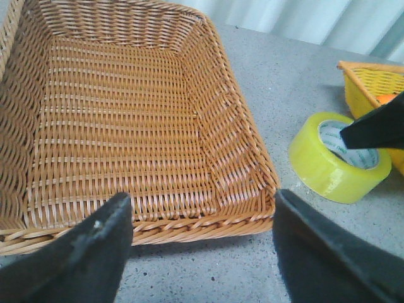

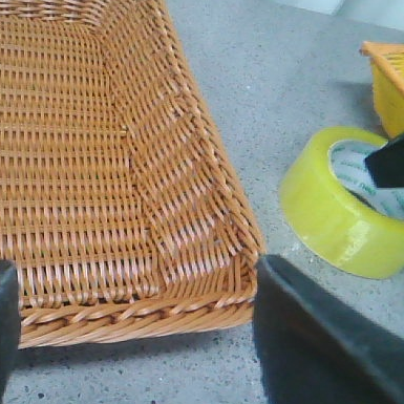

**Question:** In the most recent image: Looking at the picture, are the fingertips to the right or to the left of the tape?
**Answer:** Left

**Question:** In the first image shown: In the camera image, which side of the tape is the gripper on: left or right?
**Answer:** Left

